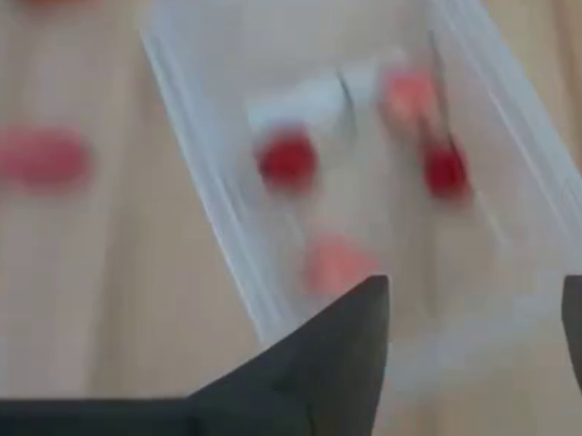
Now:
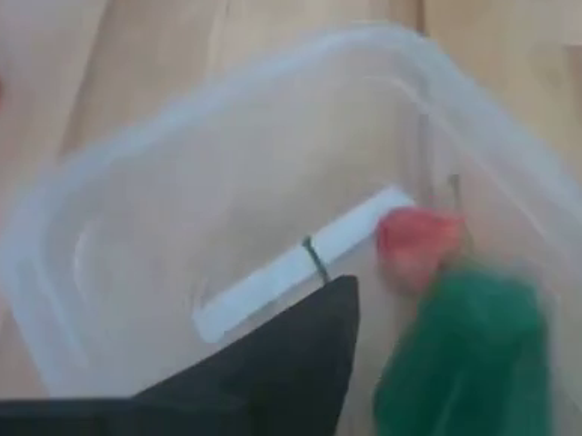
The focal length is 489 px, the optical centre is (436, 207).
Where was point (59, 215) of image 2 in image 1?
[155, 58]
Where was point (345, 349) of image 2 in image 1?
on the gripper
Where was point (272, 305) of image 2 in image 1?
[311, 129]
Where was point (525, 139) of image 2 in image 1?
[503, 22]
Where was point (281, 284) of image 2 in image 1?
[317, 116]
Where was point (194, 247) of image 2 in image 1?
[254, 86]
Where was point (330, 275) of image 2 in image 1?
[351, 112]
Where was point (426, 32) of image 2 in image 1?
out of view
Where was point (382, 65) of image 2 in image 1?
out of view
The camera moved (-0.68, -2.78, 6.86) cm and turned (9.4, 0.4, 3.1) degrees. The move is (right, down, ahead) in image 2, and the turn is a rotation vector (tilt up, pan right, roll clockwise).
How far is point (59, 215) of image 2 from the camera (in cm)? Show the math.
Match in image 1: (155, 58)
Lens distortion: small
Corrected for the turn = (155, 58) rotated by (-9.4, -0.4, -3.1) degrees = (154, 157)
Disparity in x = 154 - 59 = 95 px
Pixels from centre = 154 - 436 = -282 px
Depth = (focal length * move right - pixels from centre * move ahead) / disparity = (489 * (-0.68) - (-282) * 6.86) / 95 = (-332.52 - (-1934.52)) / 95 = 1602 / 95 = 16.9 cm
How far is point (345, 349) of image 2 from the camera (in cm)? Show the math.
Match in image 1: it moves with the camera, so can't triangulate
Estimated depth: about 9.3 cm
